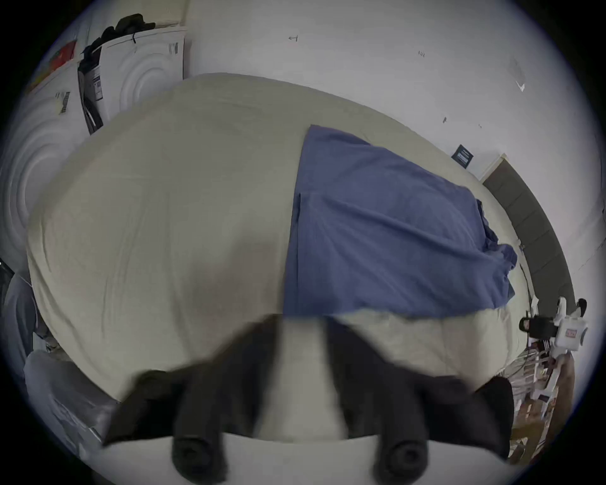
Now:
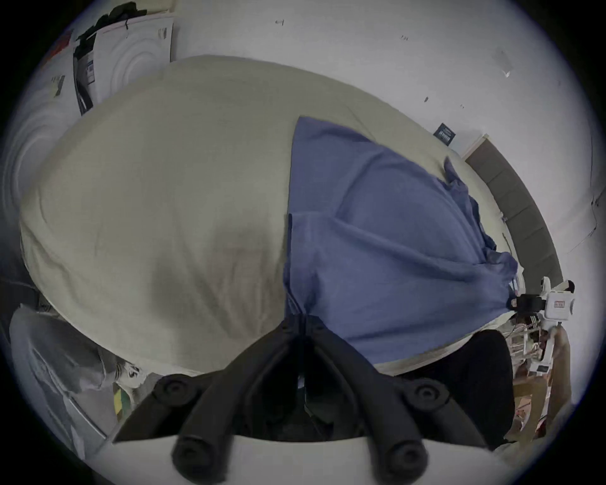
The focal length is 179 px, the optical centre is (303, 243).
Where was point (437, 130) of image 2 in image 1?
[456, 153]
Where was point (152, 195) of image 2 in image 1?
[154, 283]
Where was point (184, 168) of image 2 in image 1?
[185, 249]
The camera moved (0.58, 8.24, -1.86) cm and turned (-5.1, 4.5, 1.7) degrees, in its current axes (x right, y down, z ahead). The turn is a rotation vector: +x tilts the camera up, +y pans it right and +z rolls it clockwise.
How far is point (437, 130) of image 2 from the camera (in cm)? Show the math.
Match in image 1: (456, 153)
Lens distortion: too large to triangulate
Estimated depth ~ 87.9 cm
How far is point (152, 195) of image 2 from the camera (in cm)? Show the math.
Match in image 1: (154, 283)
Lens distortion: too large to triangulate
Estimated depth ~ 14.0 cm
